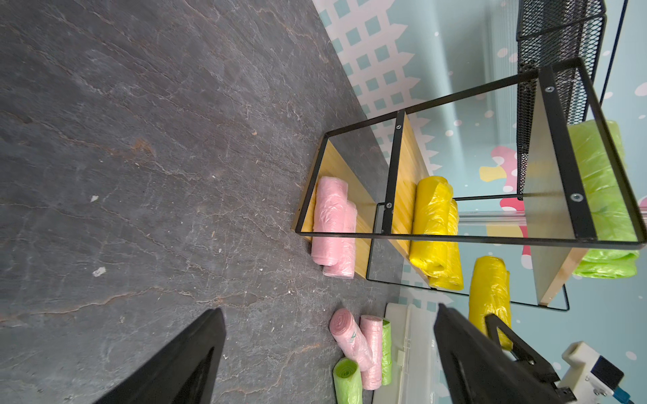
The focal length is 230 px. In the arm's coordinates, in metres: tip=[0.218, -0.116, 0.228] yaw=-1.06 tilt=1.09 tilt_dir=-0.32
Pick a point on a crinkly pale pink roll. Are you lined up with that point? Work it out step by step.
Crinkly pale pink roll: pixel (333, 187)
Spot straight below the gripper: (143, 276)
Gap right in the picture ≈ 0.249 m
Gap up in the picture ≈ 0.119 m
Picture right, in the arm's axes = (cos(yaw), sin(yaw)) = (cos(-1.06), sin(-1.06)) = (0.489, -0.872)
Picture up, in the arm's axes = (-sin(yaw), cos(yaw)) = (0.872, 0.489)
Move = gap right * picture right + gap up * picture up = 0.249 * (0.489, -0.872) + 0.119 * (0.872, 0.489) = (0.226, -0.159) m
Goal = tip + move = (0.218, -0.116) + (0.226, -0.159) = (0.444, -0.275) m
Distance to move = sqrt(0.226^2 + (-0.159)^2) = 0.276 m
Lined up (within 0.02 m)? 0.276 >= 0.02, so no
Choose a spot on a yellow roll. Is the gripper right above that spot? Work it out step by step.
Yellow roll: pixel (490, 278)
Spot straight below the gripper: (143, 276)
Gap right in the picture ≈ 0.402 m
Gap up in the picture ≈ -0.031 m
Picture right, in the arm's axes = (cos(yaw), sin(yaw)) = (cos(-1.06), sin(-1.06)) = (0.489, -0.872)
Picture up, in the arm's axes = (-sin(yaw), cos(yaw)) = (0.872, 0.489)
Move = gap right * picture right + gap up * picture up = 0.402 * (0.489, -0.872) + (-0.031) * (0.872, 0.489) = (0.170, -0.366) m
Goal = tip + move = (0.218, -0.116) + (0.170, -0.366) = (0.388, -0.482) m
Distance to move = sqrt(0.170^2 + (-0.366)^2) = 0.404 m
Lined up (within 0.02 m)? 0.404 >= 0.02, so no
